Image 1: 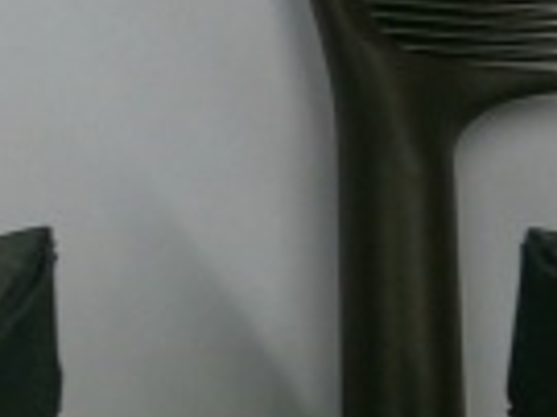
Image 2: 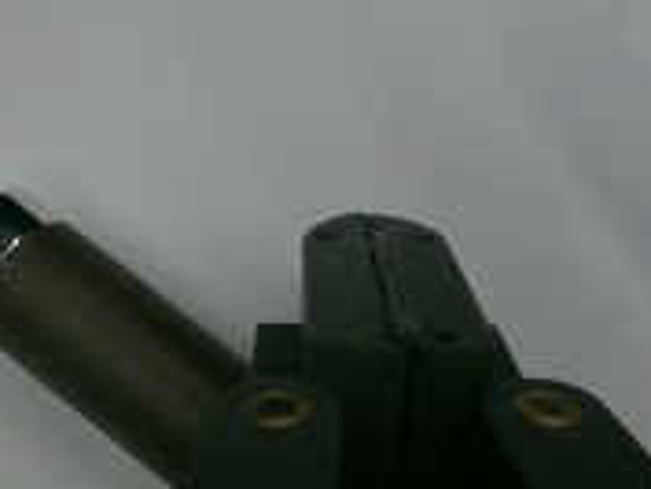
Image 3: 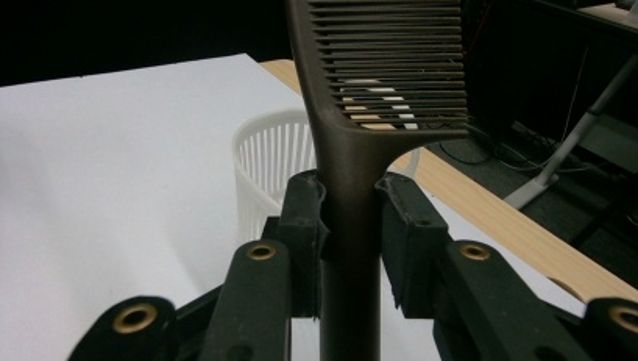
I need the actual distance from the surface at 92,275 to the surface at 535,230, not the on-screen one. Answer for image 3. I get 42.6 centimetres.
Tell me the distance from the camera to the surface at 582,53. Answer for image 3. It's about 132.7 centimetres away.
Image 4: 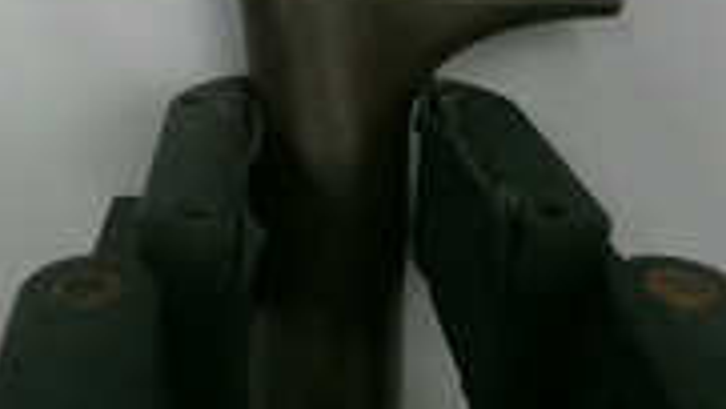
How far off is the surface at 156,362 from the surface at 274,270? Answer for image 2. I'd say 3.7 centimetres.
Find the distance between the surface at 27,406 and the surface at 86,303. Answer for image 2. roughly 2.5 centimetres
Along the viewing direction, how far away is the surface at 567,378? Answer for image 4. Roughly 7.7 centimetres from the viewpoint.
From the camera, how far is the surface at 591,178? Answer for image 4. Roughly 11.8 centimetres from the viewpoint.
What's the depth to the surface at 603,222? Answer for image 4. The surface at 603,222 sits about 7.3 centimetres away.
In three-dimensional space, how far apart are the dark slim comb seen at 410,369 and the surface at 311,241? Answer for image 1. ~2.7 centimetres
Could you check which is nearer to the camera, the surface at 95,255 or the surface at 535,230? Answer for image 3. The surface at 95,255 is closer.
